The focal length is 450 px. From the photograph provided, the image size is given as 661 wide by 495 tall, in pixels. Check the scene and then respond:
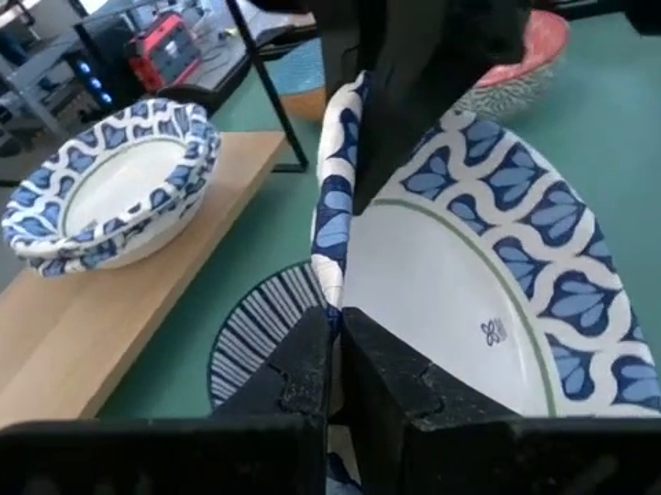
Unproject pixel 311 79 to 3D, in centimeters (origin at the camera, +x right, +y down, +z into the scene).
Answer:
(-1.9, -16.4, 43.4)

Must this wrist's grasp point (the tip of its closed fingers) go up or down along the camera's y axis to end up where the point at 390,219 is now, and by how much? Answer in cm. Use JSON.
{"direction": "up", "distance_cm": 3.1}

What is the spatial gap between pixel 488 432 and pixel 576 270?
0.488 feet

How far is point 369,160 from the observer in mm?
147

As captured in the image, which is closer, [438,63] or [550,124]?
[438,63]

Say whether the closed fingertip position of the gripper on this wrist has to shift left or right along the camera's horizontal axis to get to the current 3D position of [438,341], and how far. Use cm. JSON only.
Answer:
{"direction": "right", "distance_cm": 3.7}

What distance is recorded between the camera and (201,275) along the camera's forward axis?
1.128ft

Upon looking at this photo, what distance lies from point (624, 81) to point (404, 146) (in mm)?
254

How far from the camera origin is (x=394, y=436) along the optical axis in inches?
2.60

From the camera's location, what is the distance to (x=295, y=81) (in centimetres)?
44.0

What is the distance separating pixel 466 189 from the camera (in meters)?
0.18

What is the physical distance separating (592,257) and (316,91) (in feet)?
0.99

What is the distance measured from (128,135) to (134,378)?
0.21 metres

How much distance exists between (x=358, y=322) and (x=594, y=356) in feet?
0.35

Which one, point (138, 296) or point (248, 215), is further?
point (248, 215)

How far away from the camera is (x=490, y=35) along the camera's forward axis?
139 mm

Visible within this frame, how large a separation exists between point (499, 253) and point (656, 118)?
195 mm

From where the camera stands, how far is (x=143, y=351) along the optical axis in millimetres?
318

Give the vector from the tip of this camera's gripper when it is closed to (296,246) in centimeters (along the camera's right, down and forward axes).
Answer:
(-2.6, -2.1, 21.9)

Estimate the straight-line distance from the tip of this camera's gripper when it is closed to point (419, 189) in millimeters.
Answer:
86

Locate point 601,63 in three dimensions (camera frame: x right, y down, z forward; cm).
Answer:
(19.0, -13.0, 33.1)

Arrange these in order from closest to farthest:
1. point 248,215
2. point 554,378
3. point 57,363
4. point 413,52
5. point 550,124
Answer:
1. point 413,52
2. point 554,378
3. point 57,363
4. point 550,124
5. point 248,215

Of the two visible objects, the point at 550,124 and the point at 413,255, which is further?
the point at 550,124

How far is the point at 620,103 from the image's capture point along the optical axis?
1.004 feet

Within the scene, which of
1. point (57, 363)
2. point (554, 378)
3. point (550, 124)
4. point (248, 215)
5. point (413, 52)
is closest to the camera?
point (413, 52)

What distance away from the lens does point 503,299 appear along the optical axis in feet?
0.57

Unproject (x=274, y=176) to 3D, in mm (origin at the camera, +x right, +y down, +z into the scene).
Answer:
(-48, -61, 381)
